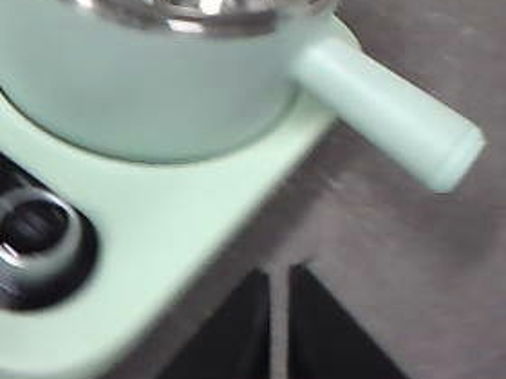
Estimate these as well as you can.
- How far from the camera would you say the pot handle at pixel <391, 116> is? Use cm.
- Depth: 32.4 cm.
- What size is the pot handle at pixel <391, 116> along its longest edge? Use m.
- My estimate is 0.081 m.
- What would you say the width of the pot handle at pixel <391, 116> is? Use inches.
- The pot handle at pixel <391, 116>: about 1.1 in.
